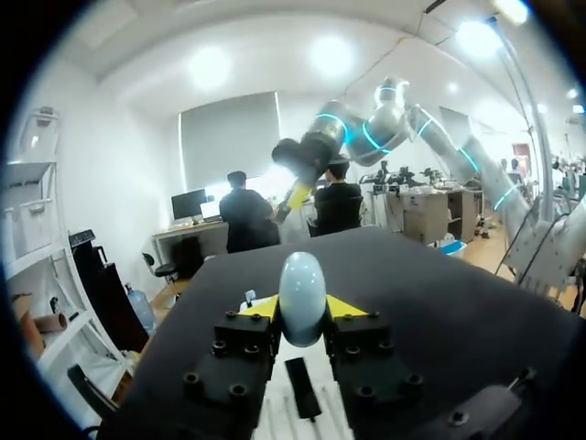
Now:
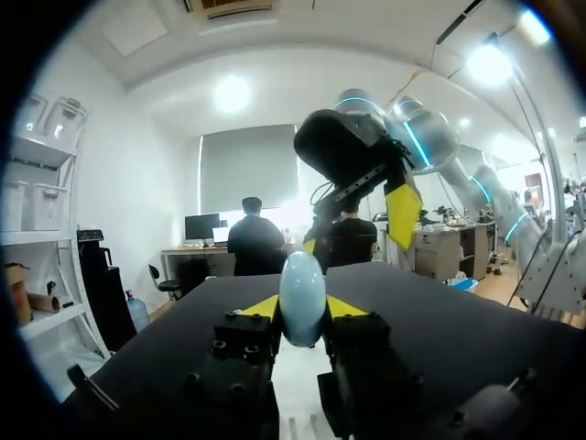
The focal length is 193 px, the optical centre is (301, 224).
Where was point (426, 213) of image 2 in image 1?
[412, 175]
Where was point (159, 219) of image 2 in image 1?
[147, 204]
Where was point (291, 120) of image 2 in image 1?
[272, 87]
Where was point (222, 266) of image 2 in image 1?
[215, 241]
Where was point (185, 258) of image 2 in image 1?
[176, 239]
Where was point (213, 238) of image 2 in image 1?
[202, 214]
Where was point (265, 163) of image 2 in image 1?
[247, 133]
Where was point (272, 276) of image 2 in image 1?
[266, 250]
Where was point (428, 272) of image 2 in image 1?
[417, 234]
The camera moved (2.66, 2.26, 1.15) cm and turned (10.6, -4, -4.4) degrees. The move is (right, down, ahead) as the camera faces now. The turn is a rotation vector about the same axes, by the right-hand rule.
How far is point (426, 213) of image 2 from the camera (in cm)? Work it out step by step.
In image 1: (412, 175)
Lens distortion: too large to triangulate
Depth ≈ 177.2 cm
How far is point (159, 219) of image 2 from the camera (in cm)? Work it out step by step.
In image 1: (147, 204)
Lens distortion: too large to triangulate
Depth ≈ 193.4 cm
